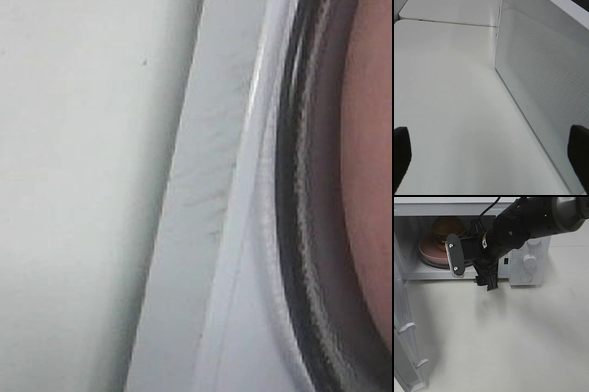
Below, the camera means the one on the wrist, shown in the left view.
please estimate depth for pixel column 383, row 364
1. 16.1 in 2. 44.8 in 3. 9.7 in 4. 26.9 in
3
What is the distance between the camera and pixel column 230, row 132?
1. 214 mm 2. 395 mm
1
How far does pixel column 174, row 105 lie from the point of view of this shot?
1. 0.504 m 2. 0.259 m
2
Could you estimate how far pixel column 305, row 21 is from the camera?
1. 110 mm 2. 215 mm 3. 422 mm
2
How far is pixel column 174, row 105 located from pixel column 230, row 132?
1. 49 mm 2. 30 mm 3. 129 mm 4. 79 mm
1
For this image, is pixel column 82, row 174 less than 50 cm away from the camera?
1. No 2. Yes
2
